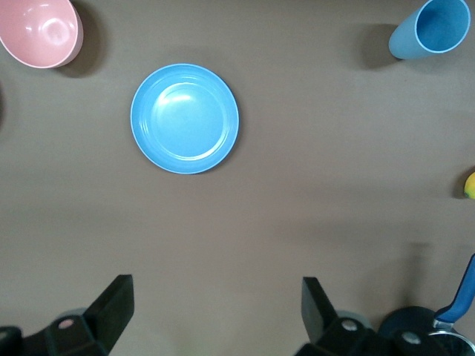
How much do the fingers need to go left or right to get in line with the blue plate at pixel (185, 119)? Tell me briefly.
8.8 centimetres to the left.
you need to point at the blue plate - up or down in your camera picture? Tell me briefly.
Move up in the image.
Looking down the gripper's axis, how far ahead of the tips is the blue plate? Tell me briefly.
39.6 centimetres in the pointing direction.
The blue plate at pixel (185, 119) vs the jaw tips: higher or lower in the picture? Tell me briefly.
The blue plate at pixel (185, 119) is higher in the picture.
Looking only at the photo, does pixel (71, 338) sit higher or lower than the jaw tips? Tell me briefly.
Pixel (71, 338) is lower in the photo.
